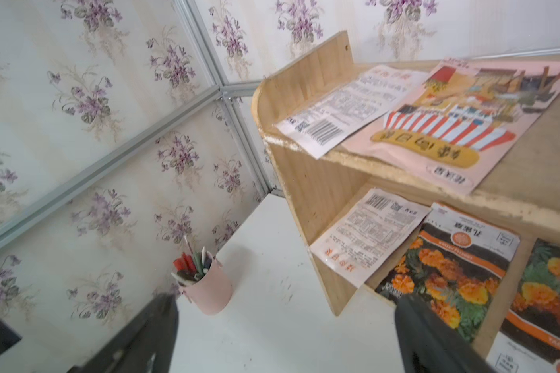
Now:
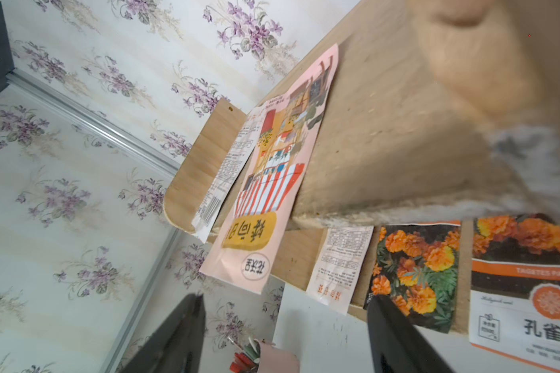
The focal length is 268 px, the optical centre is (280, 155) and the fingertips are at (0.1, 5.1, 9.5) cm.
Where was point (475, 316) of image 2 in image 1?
[495, 352]
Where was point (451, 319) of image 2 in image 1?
[469, 342]
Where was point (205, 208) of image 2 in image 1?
[307, 124]
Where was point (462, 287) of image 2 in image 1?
[487, 324]
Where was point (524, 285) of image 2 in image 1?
[551, 352]
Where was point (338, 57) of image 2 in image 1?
out of view
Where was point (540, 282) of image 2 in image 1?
out of view
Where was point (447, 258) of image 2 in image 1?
[481, 296]
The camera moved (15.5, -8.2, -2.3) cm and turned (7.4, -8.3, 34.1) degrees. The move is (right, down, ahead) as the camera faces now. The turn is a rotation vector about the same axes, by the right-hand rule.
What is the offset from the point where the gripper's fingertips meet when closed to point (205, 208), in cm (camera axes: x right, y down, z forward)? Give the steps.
Match in image 1: (307, 124)
Lens distortion: small
With the camera's turn undone = (307, 124) rotated by (-7.4, 8.3, -34.1) degrees = (332, 135)
Shift in x = 332 − 205 = 127 px
Pixels from centre = 332 − 280 = 52 px
Depth = (focal length × move right − pixels from centre × move ahead) / shift = (268 × 15.5 − 52 × (-2.3)) / 127 = (4154 − (-119.6)) / 127 = 4273.6 / 127 = 33.7 cm
Right of the camera ≈ -9.5 cm
Down from the camera ≈ 6.2 cm
Offset = (right, down, depth) − fingertips = (-9.5, 6.2, 33.7) − (0.1, 5.1, 9.5) = (-9.6, 1.1, 24.2) cm
Would the fingertips close on that exact spot? no
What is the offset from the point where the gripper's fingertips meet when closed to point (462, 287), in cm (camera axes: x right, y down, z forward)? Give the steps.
Match in image 1: (487, 324)
Lens distortion: small
With the camera's turn undone = (487, 324) rotated by (-7.4, 8.3, -34.1) degrees = (664, 208)
Shift in x = 664 − 462 = 202 px
Pixels from centre = 664 − 280 = 384 px
Depth = (focal length × move right − pixels from centre × move ahead) / shift = (268 × 15.5 − 384 × (-2.3)) / 202 = (4154 − (-883.2)) / 202 = 5037.2 / 202 = 24.9 cm
Right of the camera ≈ 16.9 cm
Down from the camera ≈ 11.5 cm
Offset = (right, down, depth) − fingertips = (16.9, 11.5, 24.9) − (0.1, 5.1, 9.5) = (16.8, 6.4, 15.4) cm
Would the fingertips close on that exact spot? no
